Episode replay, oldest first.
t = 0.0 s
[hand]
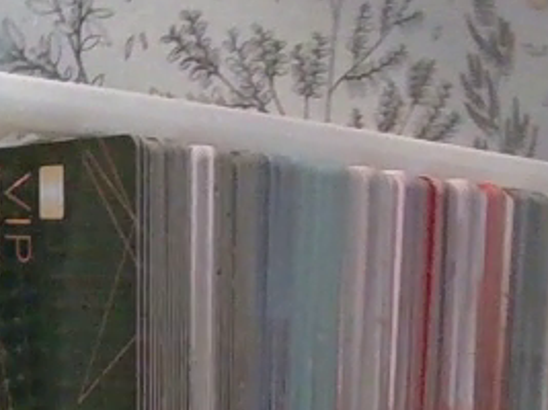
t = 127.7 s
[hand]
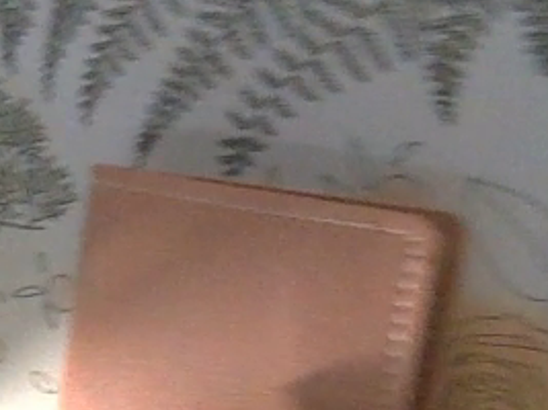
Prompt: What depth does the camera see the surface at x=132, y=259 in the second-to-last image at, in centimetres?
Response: Approx. 14.6 centimetres.

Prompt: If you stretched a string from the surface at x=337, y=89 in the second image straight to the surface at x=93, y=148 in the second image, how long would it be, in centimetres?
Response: Approx. 5.8 centimetres.

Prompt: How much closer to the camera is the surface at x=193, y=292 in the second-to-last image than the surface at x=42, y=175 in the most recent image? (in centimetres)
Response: 3.8 centimetres.

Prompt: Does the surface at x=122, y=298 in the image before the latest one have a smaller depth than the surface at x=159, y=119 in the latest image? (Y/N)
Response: Y.

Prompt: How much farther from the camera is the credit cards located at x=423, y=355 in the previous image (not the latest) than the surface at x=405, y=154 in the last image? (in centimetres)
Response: 2.6 centimetres.

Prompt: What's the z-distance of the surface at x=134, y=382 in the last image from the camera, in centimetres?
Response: Approx. 15.5 centimetres.

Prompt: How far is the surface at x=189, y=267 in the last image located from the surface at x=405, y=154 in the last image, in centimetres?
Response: Approx. 4.6 centimetres.

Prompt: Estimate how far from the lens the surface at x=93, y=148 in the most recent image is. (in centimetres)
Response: Approx. 18.4 centimetres.

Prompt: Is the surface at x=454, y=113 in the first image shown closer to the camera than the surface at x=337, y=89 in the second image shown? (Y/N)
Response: N.

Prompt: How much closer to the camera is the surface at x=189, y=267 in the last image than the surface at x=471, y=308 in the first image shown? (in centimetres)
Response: 4.0 centimetres.

